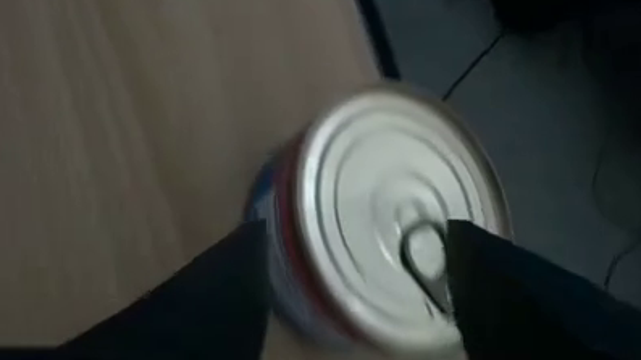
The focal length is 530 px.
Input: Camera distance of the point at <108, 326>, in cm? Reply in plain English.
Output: Looking through the camera, the point at <108, 326> is about 6.3 cm away.
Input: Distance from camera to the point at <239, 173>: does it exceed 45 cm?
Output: Nope.
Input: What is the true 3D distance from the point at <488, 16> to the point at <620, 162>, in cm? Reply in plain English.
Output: The segment joining the point at <488, 16> and the point at <620, 162> has a length of 88.0 cm.
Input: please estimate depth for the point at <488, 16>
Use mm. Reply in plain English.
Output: The camera sees the point at <488, 16> at a depth of 2084 mm.
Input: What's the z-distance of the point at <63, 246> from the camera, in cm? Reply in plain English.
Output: Relative to the camera, the point at <63, 246> sits at a depth of 14.6 cm.
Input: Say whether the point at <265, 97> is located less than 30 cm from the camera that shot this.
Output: Yep.
